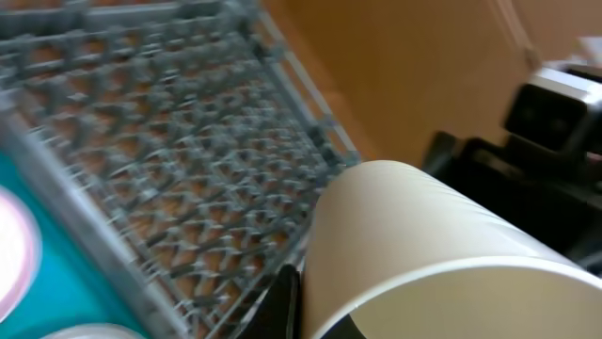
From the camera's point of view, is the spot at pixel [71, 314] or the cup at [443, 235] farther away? spot at pixel [71, 314]
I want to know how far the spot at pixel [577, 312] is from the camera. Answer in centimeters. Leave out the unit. 7.1
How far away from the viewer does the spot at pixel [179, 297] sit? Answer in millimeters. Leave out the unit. 412
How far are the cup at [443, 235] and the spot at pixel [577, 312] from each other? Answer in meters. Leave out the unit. 0.041
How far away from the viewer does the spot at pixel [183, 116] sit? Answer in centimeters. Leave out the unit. 52.0
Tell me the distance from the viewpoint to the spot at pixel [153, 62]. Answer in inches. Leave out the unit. 20.2
